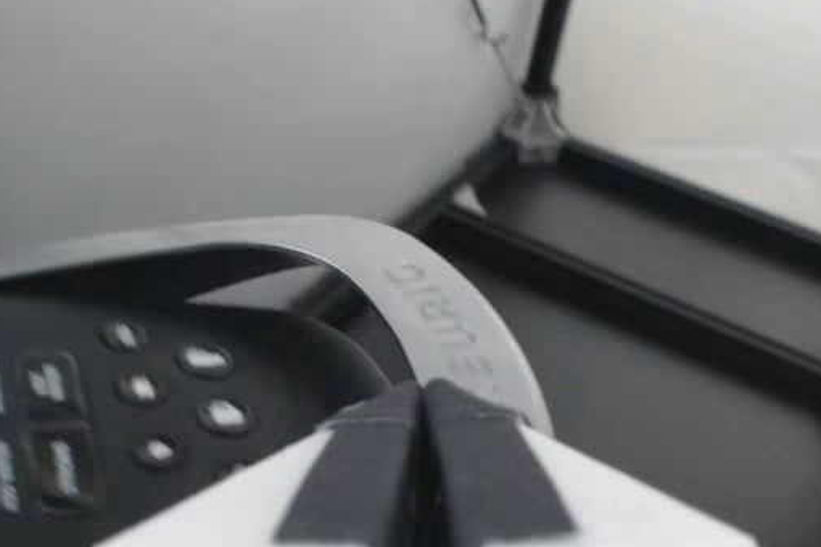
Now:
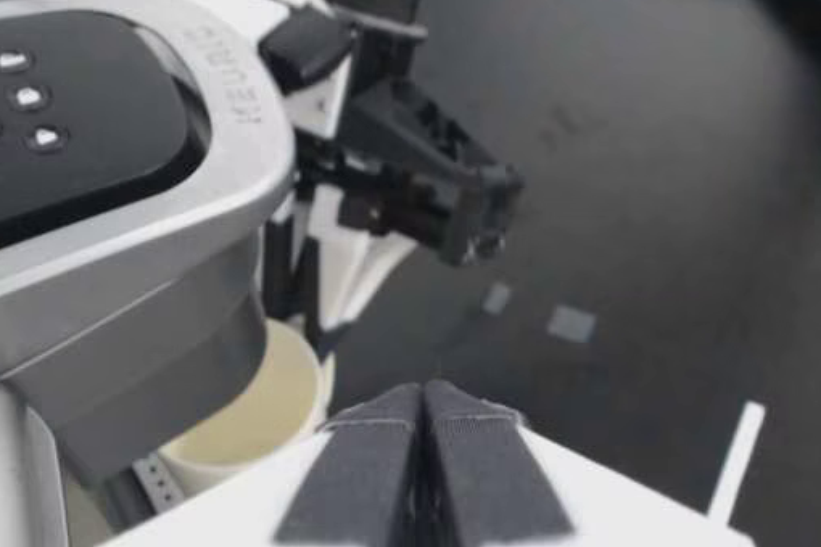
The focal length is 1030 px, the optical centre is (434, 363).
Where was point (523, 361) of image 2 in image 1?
out of view
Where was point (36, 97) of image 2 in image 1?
[237, 417]
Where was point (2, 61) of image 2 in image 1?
[193, 358]
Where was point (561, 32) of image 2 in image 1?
[620, 416]
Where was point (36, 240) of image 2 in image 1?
out of view
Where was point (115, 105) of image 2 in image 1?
hidden
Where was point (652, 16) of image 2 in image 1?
[714, 418]
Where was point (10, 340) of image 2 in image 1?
out of view
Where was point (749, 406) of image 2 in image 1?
out of view
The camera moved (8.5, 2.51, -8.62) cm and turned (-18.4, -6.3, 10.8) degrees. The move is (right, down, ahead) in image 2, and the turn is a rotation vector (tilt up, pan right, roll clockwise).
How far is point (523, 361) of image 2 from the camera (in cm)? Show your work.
In image 1: out of view, so can't triangulate
Depth ≈ 56.5 cm
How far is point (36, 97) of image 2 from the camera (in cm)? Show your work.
In image 1: (237, 417)
Lens distortion: small
Without the rotation = (237, 417) rotated by (18.4, 6.3, -10.8) degrees = (331, 109)
Disparity in x = 331 - 36 = 295 px
Pixels from centre = 331 - 434 = -103 px
Depth = (focal length × move right - pixels from centre × move ahead) / disparity = (1030 × 8.5 - (-103) × (-8.62)) / 295 = (8755 - 887.86) / 295 = 7867.14 / 295 = 26.7 cm
